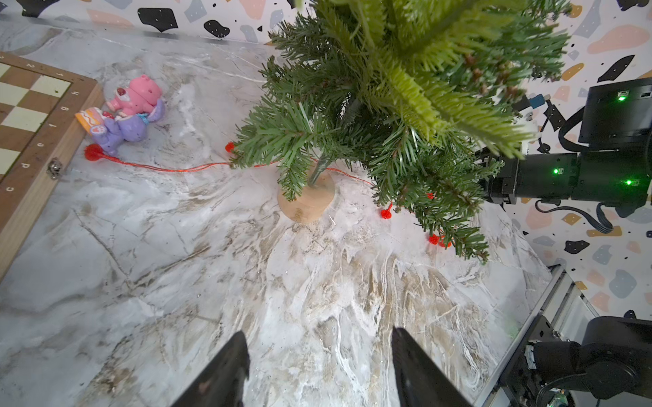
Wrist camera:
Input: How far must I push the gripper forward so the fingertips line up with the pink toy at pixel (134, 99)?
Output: Roughly 26.6 centimeters ahead of the tips.
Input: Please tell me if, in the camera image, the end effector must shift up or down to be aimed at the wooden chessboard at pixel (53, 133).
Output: I'd say up.
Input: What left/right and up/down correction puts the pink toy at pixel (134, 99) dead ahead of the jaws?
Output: Adjust 24.4 centimeters left and 7.6 centimeters up.
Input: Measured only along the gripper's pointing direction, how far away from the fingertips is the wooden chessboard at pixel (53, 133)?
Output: Approximately 18.5 centimeters.
